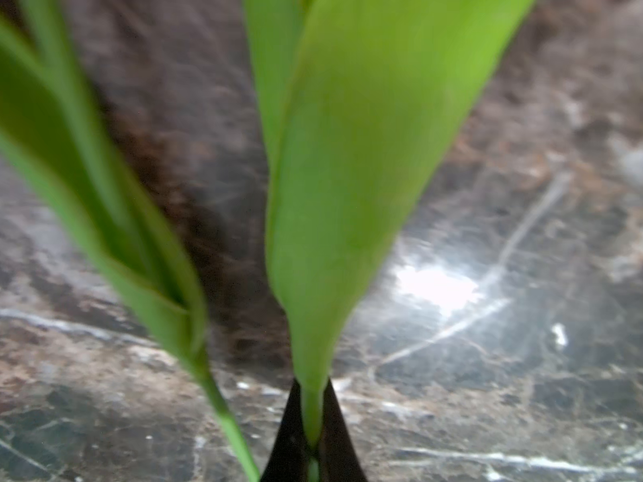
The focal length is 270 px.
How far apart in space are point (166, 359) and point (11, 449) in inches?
3.92

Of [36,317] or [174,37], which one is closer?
[174,37]

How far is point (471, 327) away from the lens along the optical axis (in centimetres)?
8.5

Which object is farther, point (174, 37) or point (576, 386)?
point (576, 386)

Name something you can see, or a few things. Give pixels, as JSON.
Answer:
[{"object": "green leaf", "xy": [350, 209]}]

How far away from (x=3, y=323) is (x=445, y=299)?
5.44 inches

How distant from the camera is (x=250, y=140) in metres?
0.06

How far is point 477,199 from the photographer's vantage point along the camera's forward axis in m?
0.07

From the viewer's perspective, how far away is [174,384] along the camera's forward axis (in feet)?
0.32

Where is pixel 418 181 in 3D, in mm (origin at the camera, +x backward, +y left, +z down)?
(-64, -23, -13)

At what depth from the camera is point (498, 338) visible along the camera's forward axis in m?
0.09

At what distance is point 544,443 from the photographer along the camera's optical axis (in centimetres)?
11.3

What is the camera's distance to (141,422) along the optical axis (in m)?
0.11

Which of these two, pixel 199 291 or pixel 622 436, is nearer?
pixel 199 291

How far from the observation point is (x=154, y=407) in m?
0.10

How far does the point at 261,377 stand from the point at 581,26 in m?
0.12

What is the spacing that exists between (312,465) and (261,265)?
0.05 m

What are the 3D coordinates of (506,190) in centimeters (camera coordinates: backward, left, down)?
(-6.6, -4.4, -1.1)
